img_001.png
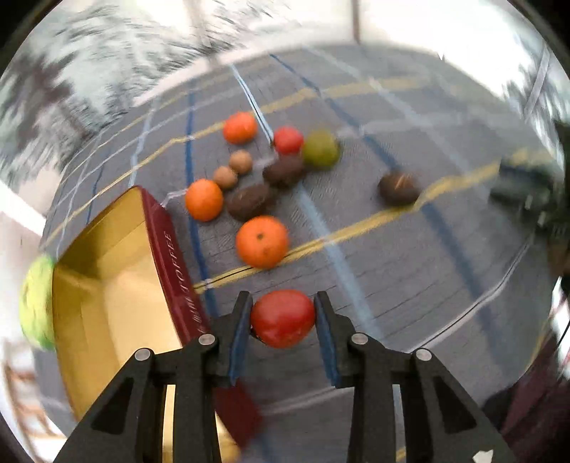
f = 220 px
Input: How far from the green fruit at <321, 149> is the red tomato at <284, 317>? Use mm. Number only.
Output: 145
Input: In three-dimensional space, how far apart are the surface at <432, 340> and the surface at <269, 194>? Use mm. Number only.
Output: 168
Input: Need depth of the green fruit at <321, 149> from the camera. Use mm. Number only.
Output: 177
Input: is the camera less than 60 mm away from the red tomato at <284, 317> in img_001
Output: No.
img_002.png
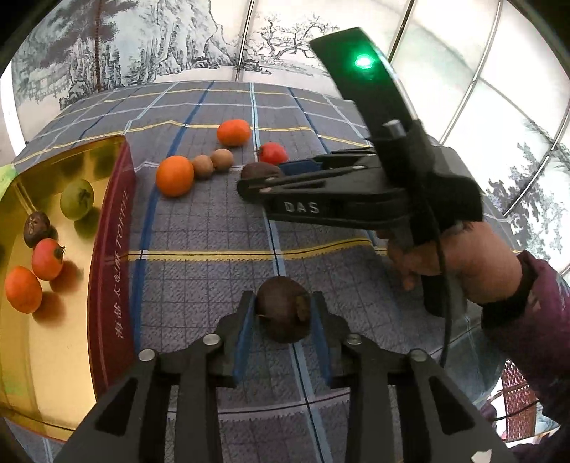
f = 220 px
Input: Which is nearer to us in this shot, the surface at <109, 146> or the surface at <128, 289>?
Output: surface at <128, 289>
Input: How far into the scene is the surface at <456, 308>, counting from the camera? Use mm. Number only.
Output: 115
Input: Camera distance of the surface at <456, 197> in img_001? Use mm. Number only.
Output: 168
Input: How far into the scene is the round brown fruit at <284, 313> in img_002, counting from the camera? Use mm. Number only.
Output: 109
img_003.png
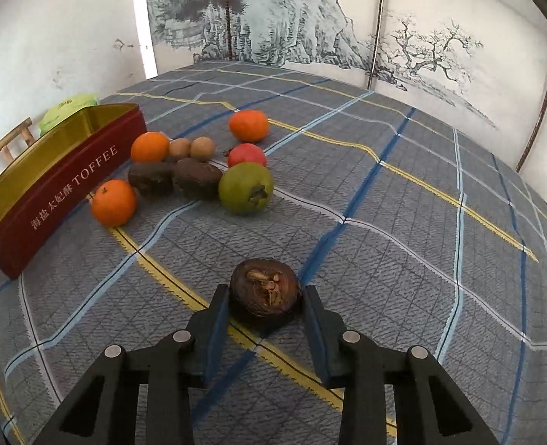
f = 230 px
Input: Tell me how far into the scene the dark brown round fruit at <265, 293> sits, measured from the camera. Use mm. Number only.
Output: 103
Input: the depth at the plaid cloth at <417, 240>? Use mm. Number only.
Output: 158
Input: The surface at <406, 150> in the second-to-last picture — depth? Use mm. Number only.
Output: 78
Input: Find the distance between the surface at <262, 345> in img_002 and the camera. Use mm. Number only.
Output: 125
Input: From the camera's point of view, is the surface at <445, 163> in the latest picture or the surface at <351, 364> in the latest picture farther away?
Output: surface at <445, 163> in the latest picture
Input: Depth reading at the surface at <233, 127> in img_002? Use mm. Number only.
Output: 224
